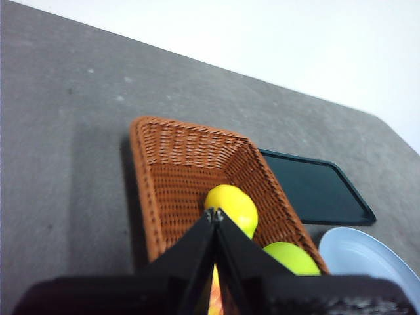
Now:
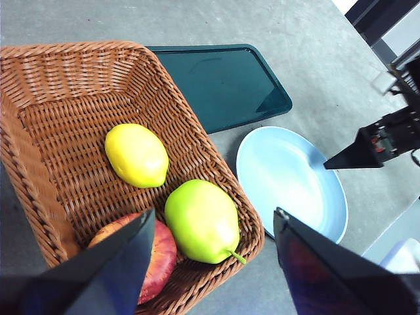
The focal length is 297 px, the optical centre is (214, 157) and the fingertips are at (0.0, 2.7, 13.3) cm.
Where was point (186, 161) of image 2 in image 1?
[271, 233]
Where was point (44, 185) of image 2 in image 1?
[158, 214]
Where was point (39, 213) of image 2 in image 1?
[155, 224]
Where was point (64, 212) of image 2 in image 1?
[163, 244]
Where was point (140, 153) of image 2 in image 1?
[237, 207]
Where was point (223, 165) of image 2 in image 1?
[308, 240]
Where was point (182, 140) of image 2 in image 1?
[270, 213]
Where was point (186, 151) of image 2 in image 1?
[272, 223]
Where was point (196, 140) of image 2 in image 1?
[283, 214]
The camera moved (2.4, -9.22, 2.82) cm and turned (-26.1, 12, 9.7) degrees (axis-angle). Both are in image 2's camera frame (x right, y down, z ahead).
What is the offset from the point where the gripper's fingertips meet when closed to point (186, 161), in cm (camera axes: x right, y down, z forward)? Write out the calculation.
In image 1: (271, 233)
Lens distortion: small
Without the rotation = (271, 233) rotated by (26.1, -12, -9.7) degrees = (207, 90)
Shift in y = 90 − 161 = -71 px
Pixels from centre = 90 − 157 = -67 px
Depth = (focal length × move down − pixels from centre × move ahead) ÷ shift = (297 × (-9.22) − (-67) × 2.82) ÷ (-71) = (-2738.34 − (-188.94)) ÷ (-71) = -2549.4 ÷ (-71) = 35.9 cm
Right of the camera = (x − centre x) × depth ÷ focal length = (186 − 214) × 35.9 ÷ 297 = -3.4 cm
Down from the camera = (y − centre y) × depth ÷ focal length = (161 − 157) × 35.9 ÷ 297 = 0.5 cm
From the fingertips = (right, down, depth) − fingertips = (-3.4, 0.5, 35.9) − (0.0, 2.7, 13.3) = (-3.4, -2.2, 22.6) cm
Would the fingertips close on that exact spot? no
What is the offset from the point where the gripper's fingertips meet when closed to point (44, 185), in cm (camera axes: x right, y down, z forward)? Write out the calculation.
In image 1: (158, 214)
Lens distortion: small
Without the rotation = (158, 214) rotated by (26.1, -12, -9.7) degrees = (88, 91)
Shift in y = 91 − 185 = -94 px
Pixels from centre = 91 − 157 = -66 px
Depth = (focal length × move down − pixels from centre × move ahead) ÷ shift = (297 × (-9.22) − (-66) × 2.82) ÷ (-94) = (-2738.34 − (-186.12)) ÷ (-94) = -2552.22 ÷ (-94) = 27.2 cm
Right of the camera = (x − centre x) × depth ÷ focal length = (44 − 214) × 27.2 ÷ 297 = -15.6 cm
Down from the camera = (y − centre y) × depth ÷ focal length = (185 − 157) × 27.2 ÷ 297 = 2.6 cm
From the fingertips = (right, down, depth) − fingertips = (-15.6, 2.6, 27.2) − (0.0, 2.7, 13.3) = (-15.6, -0.1, 13.9) cm
Would the fingertips close on that exact spot? no
